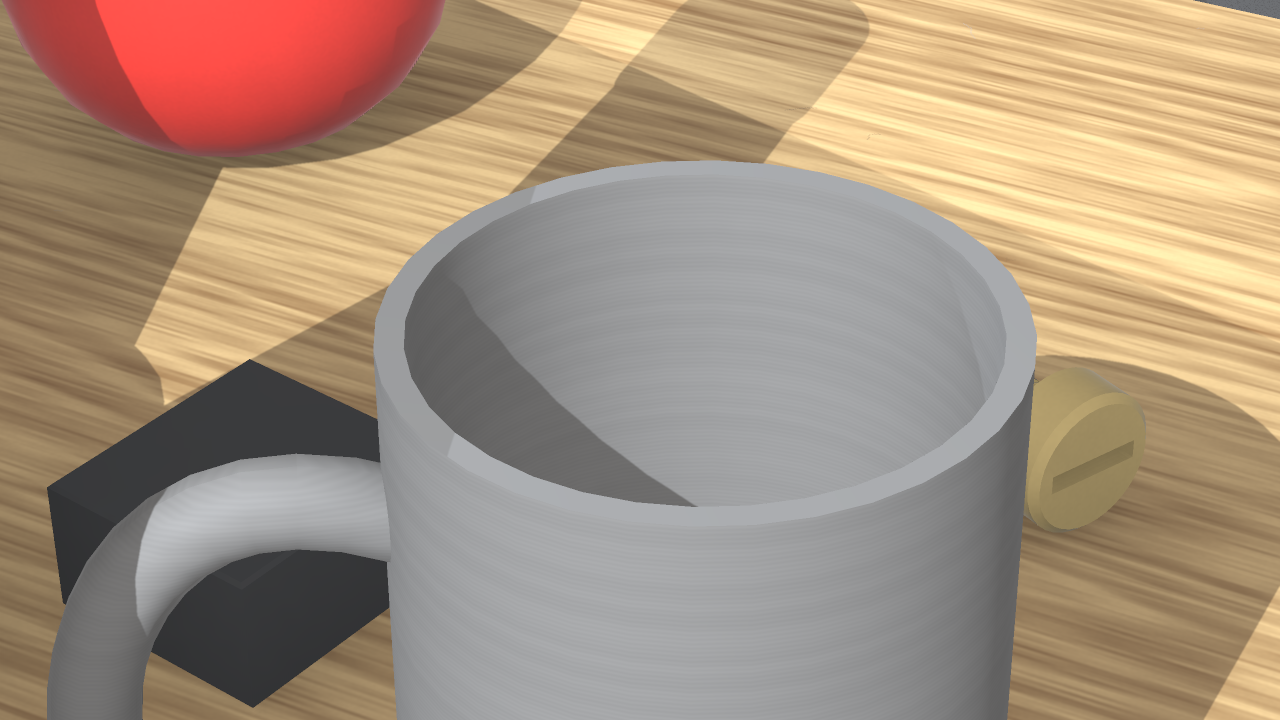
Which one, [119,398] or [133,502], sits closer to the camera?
[133,502]

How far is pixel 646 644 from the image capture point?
29.1cm

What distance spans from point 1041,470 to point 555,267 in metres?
0.125

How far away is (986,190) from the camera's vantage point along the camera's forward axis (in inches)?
20.93

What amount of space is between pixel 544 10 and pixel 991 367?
11.12 inches

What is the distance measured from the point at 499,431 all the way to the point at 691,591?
0.197 ft

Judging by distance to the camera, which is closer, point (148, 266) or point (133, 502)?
point (133, 502)

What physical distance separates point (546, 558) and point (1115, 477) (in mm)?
178

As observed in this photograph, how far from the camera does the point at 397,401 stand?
29.9cm

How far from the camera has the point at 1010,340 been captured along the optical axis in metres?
0.307

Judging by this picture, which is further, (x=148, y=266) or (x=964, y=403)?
(x=148, y=266)

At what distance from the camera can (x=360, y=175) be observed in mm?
537

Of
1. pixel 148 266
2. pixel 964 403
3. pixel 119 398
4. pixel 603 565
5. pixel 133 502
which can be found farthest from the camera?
pixel 148 266

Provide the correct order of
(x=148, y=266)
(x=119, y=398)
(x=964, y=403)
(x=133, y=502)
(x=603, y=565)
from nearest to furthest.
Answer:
(x=603, y=565) < (x=964, y=403) < (x=133, y=502) < (x=119, y=398) < (x=148, y=266)

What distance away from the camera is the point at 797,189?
33.3 centimetres

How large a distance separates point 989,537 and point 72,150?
0.282m

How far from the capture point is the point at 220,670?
1.377 feet

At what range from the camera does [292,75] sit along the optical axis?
508mm

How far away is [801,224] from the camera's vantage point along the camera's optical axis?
0.336m

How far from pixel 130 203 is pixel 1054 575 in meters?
0.179

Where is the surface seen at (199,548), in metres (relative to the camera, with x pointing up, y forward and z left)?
(-0.019, 0.311, 0.044)

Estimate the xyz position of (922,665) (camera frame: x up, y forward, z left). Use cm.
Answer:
(-3.0, 30.1, -2.7)

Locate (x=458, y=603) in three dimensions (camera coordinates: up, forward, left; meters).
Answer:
(-0.024, 0.301, 0.018)
